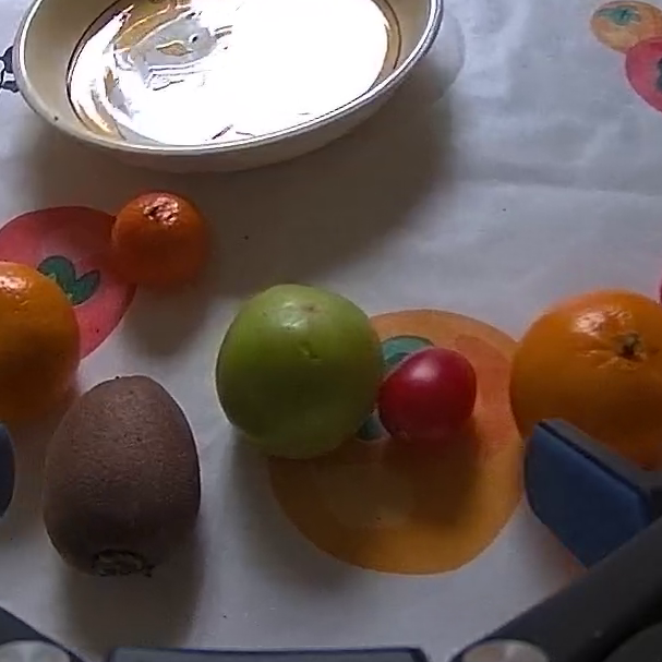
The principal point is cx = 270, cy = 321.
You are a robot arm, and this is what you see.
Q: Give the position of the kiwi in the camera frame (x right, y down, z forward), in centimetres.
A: -4.1, 6.9, 22.7
